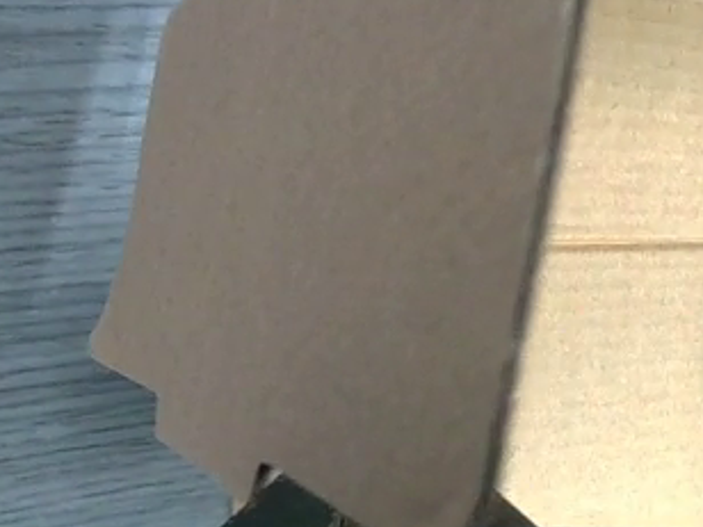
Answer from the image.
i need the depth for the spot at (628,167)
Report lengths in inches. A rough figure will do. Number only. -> 7
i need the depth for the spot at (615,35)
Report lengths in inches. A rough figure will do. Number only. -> 6
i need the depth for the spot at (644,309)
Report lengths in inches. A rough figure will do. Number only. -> 7
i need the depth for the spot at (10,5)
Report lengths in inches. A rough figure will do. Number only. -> 5
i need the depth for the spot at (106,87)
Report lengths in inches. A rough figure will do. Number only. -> 5
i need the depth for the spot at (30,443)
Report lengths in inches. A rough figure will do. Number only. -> 5
